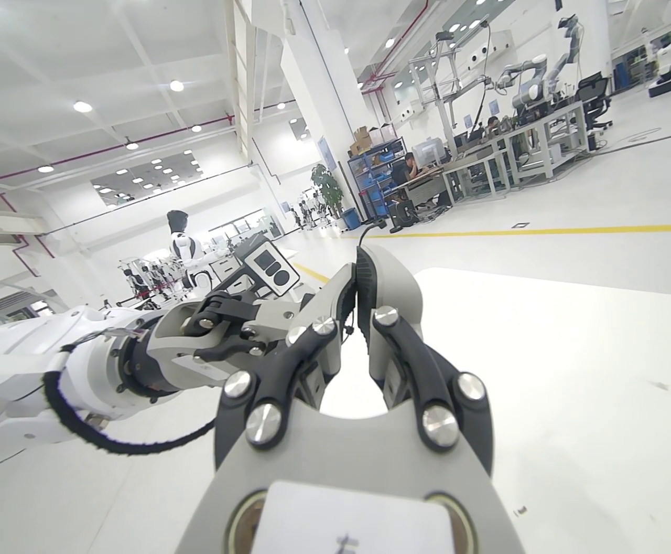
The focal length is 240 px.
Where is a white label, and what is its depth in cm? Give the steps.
Pixel: (301, 518)
Opposite edges: (261, 517), (448, 517)
Apparent span = 448 − 261 = 187 px
True span ≈ 3.5 cm
Distance = focal length × true span ÷ apparent span = 240 × 3.5 ÷ 187 = 4.5 cm
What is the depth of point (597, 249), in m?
1.61
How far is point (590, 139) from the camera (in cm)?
355.0
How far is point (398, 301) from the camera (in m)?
0.10
